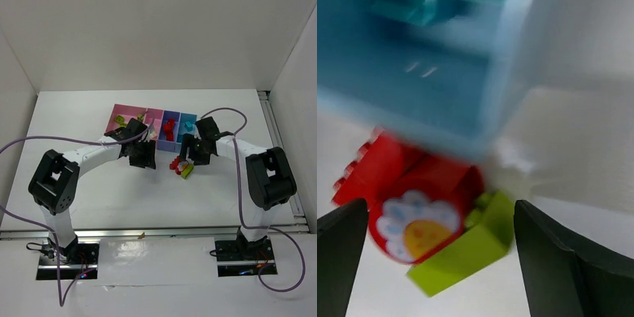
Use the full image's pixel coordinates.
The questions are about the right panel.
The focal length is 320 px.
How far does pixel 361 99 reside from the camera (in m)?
0.086

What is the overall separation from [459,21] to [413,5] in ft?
0.075

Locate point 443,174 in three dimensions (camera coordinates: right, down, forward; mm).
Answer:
(-15, 7, 147)

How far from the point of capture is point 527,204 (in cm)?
13.7

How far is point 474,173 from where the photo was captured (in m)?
0.162

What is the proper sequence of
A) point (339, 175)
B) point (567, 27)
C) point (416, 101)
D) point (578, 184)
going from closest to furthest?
point (416, 101)
point (567, 27)
point (578, 184)
point (339, 175)

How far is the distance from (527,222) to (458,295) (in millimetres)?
112

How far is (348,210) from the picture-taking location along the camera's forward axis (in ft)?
0.405

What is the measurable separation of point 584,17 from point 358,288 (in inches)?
9.65

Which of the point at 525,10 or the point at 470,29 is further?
the point at 470,29

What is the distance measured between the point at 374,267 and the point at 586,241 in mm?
182

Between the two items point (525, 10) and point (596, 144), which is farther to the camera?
point (596, 144)

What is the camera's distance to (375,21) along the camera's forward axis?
0.416 ft

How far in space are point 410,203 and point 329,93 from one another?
0.075 metres

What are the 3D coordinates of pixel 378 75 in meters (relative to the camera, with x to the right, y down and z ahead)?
(-0.032, -0.027, 0.103)

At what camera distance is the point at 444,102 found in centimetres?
9.6

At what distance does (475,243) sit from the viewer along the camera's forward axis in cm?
14.5

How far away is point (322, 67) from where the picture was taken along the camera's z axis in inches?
3.81

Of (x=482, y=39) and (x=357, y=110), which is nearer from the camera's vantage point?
(x=357, y=110)

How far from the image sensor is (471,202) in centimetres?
15.2

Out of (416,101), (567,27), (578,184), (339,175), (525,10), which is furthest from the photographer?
(339,175)

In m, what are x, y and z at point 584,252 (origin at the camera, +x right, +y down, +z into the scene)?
(0.029, 0.025, 0.087)
